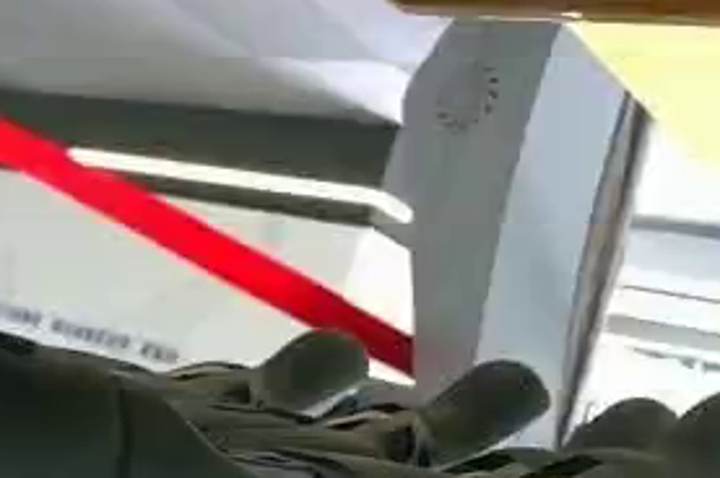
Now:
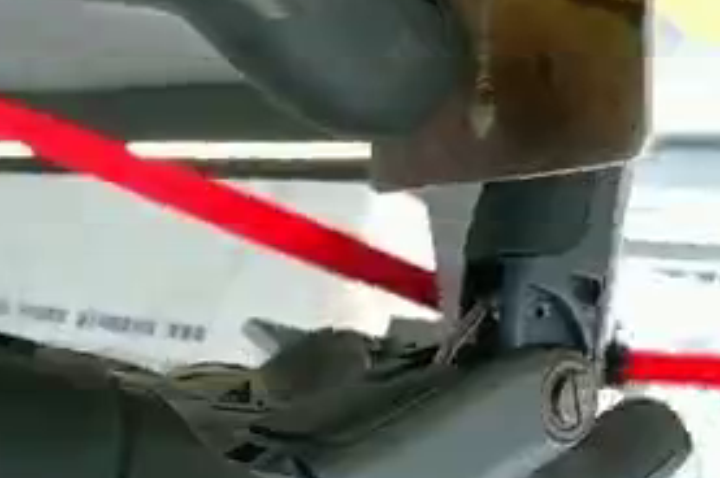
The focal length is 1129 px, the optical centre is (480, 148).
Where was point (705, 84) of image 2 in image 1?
[707, 172]
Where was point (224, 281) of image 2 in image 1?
[204, 305]
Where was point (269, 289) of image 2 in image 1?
[247, 320]
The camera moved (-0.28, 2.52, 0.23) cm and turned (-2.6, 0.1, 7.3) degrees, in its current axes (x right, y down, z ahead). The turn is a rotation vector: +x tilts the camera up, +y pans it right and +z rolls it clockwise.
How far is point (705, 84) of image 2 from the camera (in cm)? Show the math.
Match in image 1: (707, 172)
Lens distortion: small
Without the rotation = (707, 172) rotated by (2.6, -0.1, -7.3) degrees = (703, 92)
Disparity in y = 92 - 84 = 8 px, too small to triangulate
Depth by eye ~ 325.5 cm
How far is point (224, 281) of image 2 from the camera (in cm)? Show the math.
Match in image 1: (204, 305)
Lens distortion: small
Without the rotation = (204, 305) rotated by (2.6, -0.1, -7.3) degrees = (222, 287)
Disparity in y = 287 - 281 = 6 px, too small to triangulate
Depth by eye ~ 390.2 cm
